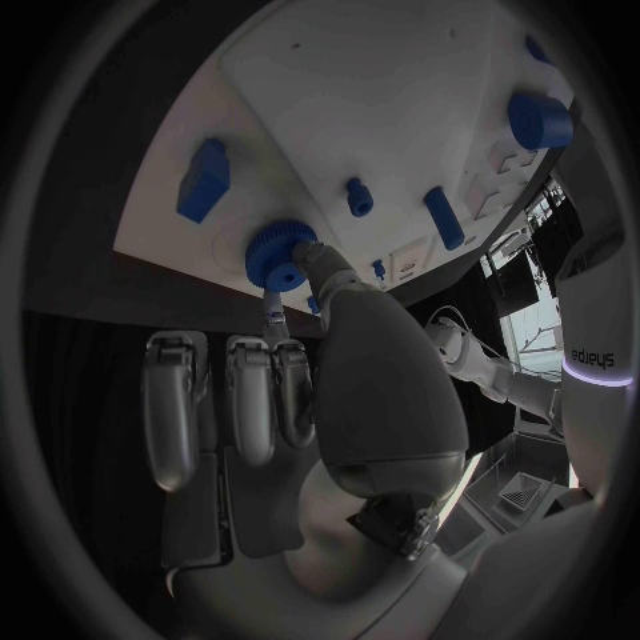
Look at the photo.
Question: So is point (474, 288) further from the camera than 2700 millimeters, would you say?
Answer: no

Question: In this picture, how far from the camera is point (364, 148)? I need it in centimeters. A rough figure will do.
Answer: Its depth is about 7 centimeters.

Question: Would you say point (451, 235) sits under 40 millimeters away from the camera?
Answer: no

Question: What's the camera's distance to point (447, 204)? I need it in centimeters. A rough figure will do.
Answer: That's 10 centimeters.

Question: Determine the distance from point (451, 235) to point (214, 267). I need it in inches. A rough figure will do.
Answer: Roughly 7 inches.

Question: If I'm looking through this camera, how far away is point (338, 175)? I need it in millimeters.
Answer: Close to 82 millimeters.

